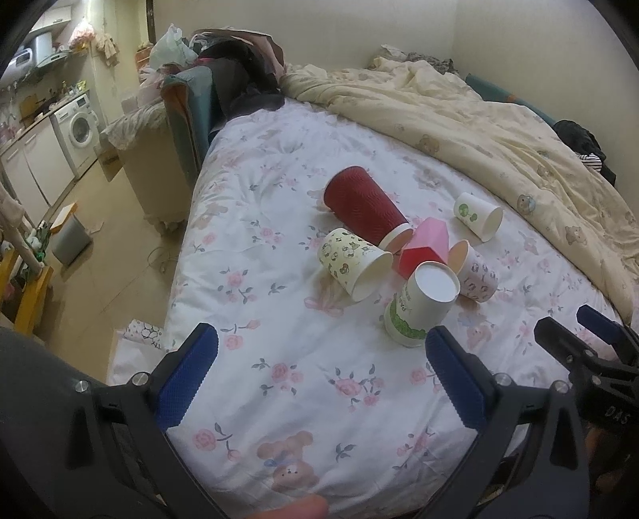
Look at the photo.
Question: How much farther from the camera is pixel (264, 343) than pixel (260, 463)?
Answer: By about 3.5 inches.

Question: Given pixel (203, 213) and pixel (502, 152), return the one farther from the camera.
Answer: Pixel (502, 152) sits farther back.

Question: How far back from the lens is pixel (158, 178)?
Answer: I'd say 27.9 inches.

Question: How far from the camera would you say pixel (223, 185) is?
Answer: It's 16.2 inches away.

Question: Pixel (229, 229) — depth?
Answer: Maybe 13.3 inches.

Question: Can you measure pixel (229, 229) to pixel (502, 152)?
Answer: Estimated: 28.3 inches.

